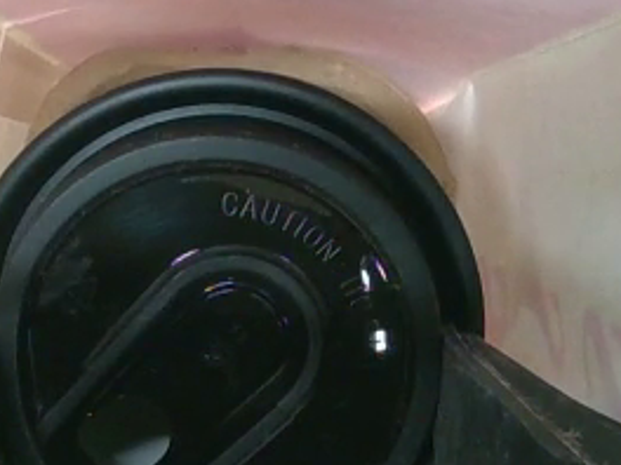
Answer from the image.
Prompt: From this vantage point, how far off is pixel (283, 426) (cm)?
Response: Somewhere near 14.3 cm.

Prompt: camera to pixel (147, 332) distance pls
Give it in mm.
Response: I'd estimate 139 mm.

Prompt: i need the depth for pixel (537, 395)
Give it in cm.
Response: It's roughly 11.5 cm from the lens.

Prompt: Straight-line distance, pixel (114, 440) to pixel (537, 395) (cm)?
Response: Close to 6.6 cm.

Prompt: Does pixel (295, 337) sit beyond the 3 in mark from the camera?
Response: Yes

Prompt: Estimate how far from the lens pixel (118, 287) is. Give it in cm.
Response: Roughly 13.9 cm.

